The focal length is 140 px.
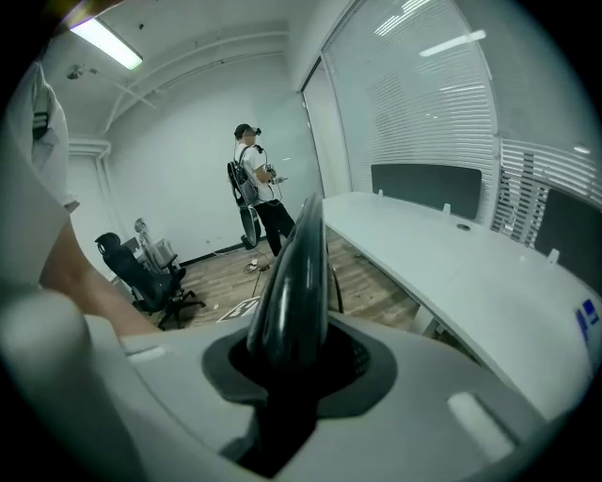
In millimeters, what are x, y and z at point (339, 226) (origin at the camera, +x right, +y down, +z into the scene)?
(187, -75, 711)

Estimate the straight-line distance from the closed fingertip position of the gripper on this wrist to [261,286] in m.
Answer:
1.577

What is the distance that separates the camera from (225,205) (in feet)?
7.292

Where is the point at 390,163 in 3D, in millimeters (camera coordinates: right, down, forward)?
(632, -558, 845)

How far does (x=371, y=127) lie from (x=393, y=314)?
4.801 feet

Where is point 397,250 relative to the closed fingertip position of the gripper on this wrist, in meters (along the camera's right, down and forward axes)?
(0.330, -0.019, 0.323)

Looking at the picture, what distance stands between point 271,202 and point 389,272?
1.322m

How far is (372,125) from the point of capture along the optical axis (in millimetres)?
846

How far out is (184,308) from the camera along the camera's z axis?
4.416 feet

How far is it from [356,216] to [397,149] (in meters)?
0.575

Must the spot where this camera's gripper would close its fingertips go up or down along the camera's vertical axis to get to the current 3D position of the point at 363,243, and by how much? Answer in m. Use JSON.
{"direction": "up", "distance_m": 0.044}

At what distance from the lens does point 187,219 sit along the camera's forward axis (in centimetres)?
212.8

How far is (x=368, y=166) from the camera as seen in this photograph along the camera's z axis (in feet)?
3.552

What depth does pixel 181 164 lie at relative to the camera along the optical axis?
1.761m

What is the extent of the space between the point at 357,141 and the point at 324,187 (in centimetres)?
117.1

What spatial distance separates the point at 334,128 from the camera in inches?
52.32

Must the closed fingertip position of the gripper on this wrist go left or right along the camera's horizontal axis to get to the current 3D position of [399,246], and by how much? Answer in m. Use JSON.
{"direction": "right", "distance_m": 0.352}

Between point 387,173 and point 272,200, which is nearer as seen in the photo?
point 387,173

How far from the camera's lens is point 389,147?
791 mm

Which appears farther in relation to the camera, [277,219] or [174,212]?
[174,212]

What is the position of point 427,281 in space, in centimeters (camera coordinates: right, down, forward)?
(32.2, 10.6, 28.8)

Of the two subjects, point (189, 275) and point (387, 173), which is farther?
point (189, 275)

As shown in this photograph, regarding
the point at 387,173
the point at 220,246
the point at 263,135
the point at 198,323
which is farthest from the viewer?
the point at 220,246

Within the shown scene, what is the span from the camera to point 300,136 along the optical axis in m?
1.993

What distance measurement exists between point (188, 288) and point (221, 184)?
5.682ft

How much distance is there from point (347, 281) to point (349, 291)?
0.136 meters

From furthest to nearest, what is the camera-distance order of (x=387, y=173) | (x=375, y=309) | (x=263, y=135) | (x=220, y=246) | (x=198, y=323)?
(x=220, y=246)
(x=263, y=135)
(x=198, y=323)
(x=375, y=309)
(x=387, y=173)
